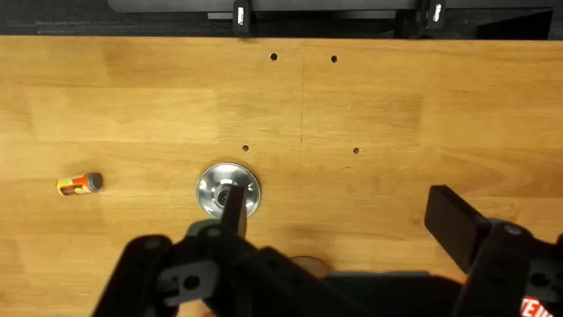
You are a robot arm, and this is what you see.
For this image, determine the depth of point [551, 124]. 474 millimeters
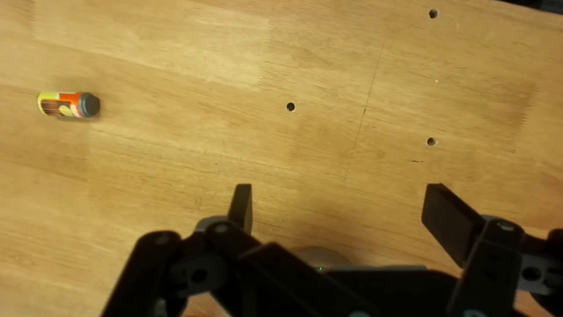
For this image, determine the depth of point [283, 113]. 361 millimeters
